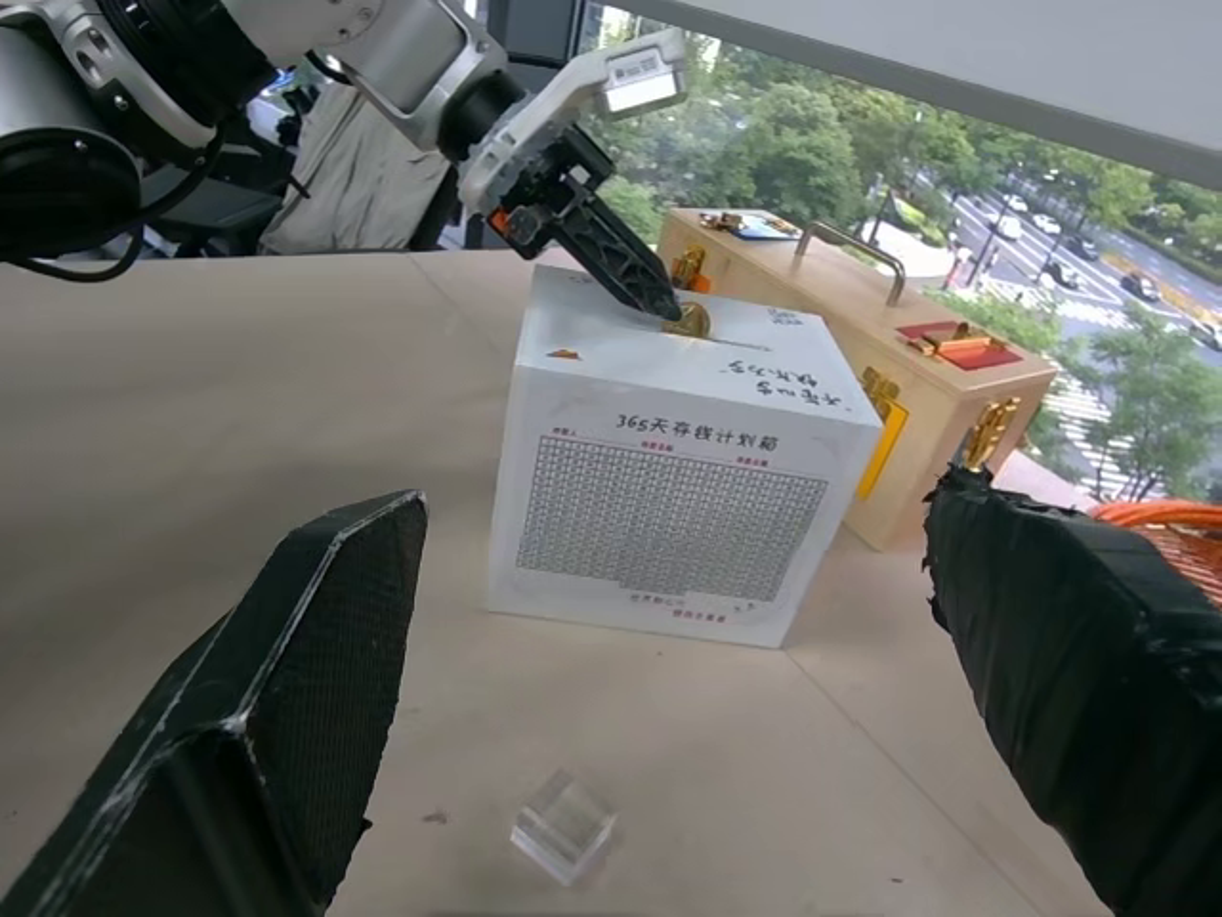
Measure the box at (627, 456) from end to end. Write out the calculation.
True span: about 16.3 cm
Opposite edges: (505, 436), (849, 493)
Span in the image = sqrt((849 - 505)^2 + (493 - 436)^2) = 349 px
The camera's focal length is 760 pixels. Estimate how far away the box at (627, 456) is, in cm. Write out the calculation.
Depth = focal length * true span / span in the image = 760 * 16.3 / 349 = 35.5 cm
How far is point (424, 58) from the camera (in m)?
0.352
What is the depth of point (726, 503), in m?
0.358
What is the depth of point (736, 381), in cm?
34.5
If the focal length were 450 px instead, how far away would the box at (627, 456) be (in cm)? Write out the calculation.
Depth = focal length * true span / span in the image = 450 * 16.3 / 349 = 21.0 cm
